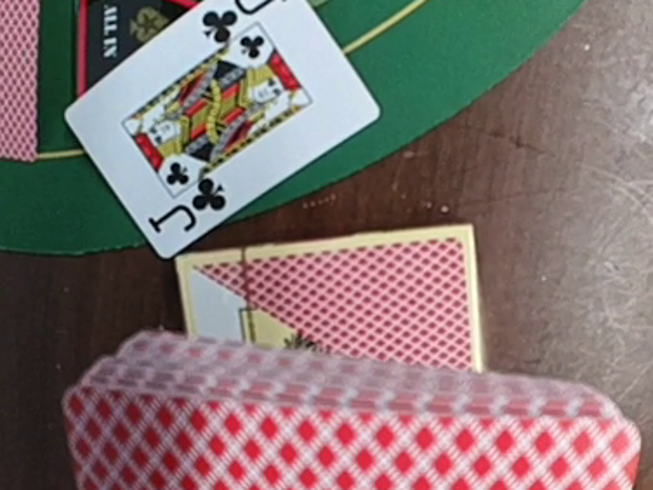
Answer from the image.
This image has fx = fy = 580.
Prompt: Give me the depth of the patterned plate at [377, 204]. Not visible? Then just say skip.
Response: skip

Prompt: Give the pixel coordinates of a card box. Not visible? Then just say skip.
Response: [332, 296]

